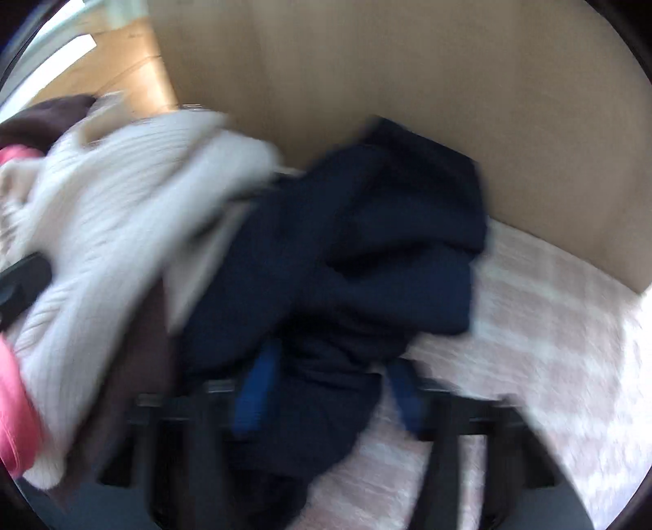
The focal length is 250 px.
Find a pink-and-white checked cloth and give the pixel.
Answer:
(562,326)

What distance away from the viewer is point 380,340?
0.344 feet

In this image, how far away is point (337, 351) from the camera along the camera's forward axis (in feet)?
0.341

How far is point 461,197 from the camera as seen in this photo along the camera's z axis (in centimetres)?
12.1
